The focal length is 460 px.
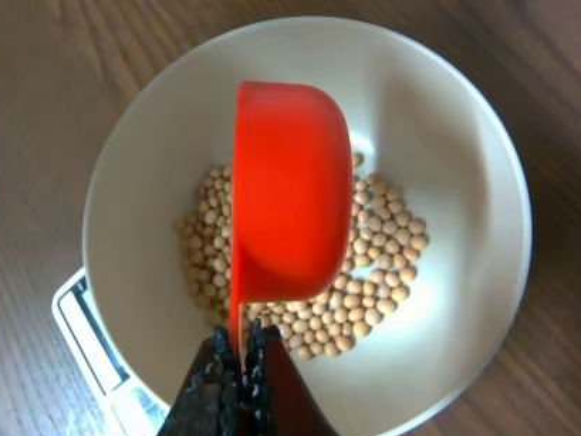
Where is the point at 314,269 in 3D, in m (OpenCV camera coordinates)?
(0.005, 0.012, 0.107)

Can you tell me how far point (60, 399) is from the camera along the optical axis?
273 millimetres

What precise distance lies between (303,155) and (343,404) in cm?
11.6

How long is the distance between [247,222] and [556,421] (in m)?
0.215

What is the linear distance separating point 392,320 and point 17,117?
30.4 centimetres

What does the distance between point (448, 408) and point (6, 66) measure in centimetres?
38.9

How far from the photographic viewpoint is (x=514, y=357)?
0.811ft

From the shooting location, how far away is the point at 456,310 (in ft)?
0.619

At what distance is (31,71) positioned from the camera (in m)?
0.336

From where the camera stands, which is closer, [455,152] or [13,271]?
[455,152]

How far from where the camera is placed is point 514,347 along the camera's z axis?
0.814ft

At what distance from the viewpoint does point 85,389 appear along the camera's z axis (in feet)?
0.894

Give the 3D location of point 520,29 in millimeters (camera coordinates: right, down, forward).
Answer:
(133, -111, 286)

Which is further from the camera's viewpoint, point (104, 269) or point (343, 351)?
point (343, 351)

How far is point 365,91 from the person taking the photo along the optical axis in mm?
212

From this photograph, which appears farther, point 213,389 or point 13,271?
point 13,271

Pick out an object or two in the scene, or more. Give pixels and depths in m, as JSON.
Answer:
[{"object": "beans", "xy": [375, 274], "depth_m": 0.223}, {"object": "bowl", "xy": [460, 139], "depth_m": 0.186}, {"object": "red scoop", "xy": [291, 198], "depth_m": 0.102}]

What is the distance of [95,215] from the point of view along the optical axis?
18.9 cm
